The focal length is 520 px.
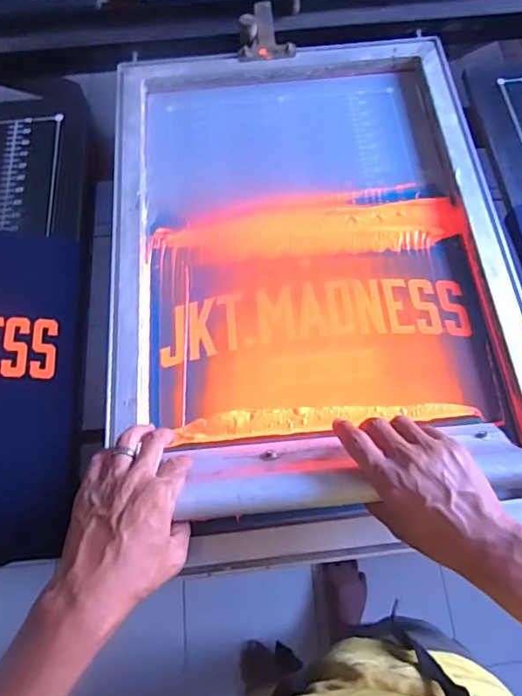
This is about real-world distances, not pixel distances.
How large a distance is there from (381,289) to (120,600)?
1.347 feet

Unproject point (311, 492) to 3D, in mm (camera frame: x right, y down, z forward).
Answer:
(43, 119, 452)

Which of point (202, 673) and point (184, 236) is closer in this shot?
point (184, 236)

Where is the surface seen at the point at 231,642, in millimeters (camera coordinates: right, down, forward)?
(-63, 646, 1246)

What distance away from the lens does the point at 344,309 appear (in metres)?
0.609

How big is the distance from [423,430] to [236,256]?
1.021 ft

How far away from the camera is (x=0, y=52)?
0.747 meters

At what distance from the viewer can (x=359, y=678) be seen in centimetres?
44.9

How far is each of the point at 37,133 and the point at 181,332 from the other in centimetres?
36.9

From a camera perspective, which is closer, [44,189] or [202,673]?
[44,189]

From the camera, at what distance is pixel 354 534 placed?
1.670 feet

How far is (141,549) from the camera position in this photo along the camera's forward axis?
0.410 meters

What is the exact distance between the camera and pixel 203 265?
0.638 metres

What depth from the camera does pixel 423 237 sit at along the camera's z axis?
633mm

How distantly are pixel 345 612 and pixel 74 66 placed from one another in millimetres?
1173

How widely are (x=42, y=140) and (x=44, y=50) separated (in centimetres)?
15.9

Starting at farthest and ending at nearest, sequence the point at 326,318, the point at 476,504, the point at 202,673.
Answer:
the point at 202,673 > the point at 326,318 > the point at 476,504

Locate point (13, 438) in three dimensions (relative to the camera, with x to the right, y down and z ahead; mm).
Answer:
(-271, 96, 599)

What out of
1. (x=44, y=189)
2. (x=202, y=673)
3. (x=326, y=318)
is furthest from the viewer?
(x=202, y=673)

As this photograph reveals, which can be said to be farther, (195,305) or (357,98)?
(357,98)

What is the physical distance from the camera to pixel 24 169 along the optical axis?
0.691 m

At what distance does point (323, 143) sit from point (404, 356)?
31.0 centimetres

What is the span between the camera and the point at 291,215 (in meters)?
0.649
